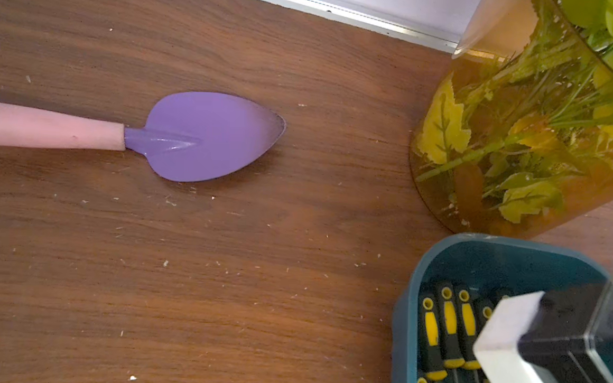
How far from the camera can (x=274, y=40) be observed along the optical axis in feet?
1.220

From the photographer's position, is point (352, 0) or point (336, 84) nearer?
point (336, 84)

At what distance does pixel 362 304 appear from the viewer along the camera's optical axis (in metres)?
0.261

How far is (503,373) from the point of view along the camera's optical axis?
110 mm

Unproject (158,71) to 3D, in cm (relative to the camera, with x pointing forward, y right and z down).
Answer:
(33.2, -12.0, -9.0)

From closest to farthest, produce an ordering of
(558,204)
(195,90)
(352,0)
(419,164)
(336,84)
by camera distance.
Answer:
(558,204) → (419,164) → (195,90) → (336,84) → (352,0)

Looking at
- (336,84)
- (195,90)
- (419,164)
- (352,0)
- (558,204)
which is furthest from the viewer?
(352,0)

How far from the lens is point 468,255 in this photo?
240 millimetres

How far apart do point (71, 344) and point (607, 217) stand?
476mm

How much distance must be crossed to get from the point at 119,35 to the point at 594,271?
0.414 metres

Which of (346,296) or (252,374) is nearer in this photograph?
(252,374)

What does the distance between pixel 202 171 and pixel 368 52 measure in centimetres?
21.3

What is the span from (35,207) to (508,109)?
31.3cm

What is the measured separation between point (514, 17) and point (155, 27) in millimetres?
293

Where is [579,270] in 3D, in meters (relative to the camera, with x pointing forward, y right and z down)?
(0.229, 0.196, 0.052)

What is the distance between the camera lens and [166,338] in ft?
0.774

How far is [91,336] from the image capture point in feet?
0.764

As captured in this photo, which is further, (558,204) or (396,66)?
(396,66)

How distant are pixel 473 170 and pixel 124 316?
0.255m

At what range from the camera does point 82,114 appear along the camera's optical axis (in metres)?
0.303

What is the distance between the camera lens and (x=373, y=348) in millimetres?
247

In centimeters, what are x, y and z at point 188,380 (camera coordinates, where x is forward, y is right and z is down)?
(22.6, -7.5, 11.5)

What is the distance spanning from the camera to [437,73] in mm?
390
